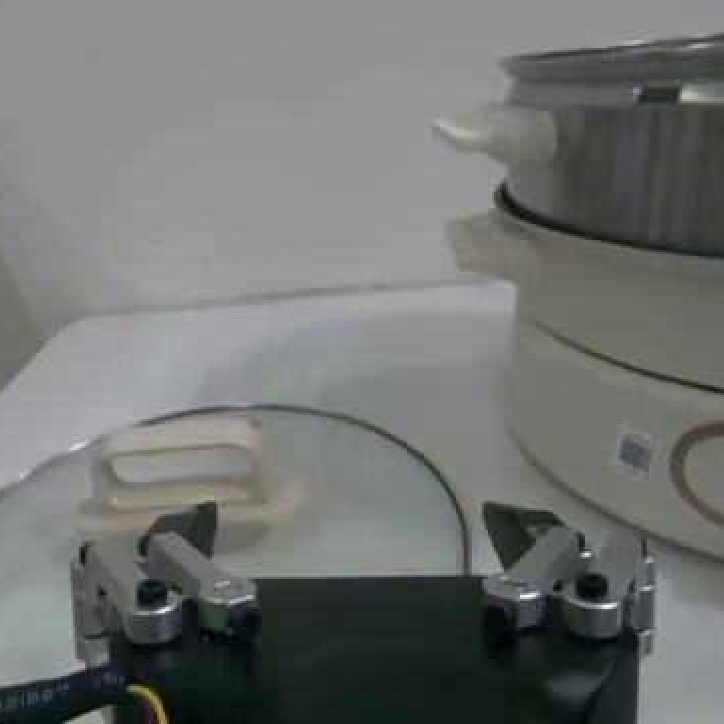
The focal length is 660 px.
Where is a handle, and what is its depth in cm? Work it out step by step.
Position in the image: (196, 460)
Endpoints: (94, 470), (265, 458)
Size in the image = √((265 − 94)² + (470 − 458)²) = 171 px
Physical size ≈ 8.3 cm
Distance = focal length × physical size / size in the image = 660 × 8.3 / 171 = 32.0 cm
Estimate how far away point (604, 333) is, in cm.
30.1
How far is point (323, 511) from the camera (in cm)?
36.6
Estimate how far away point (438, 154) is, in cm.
63.9
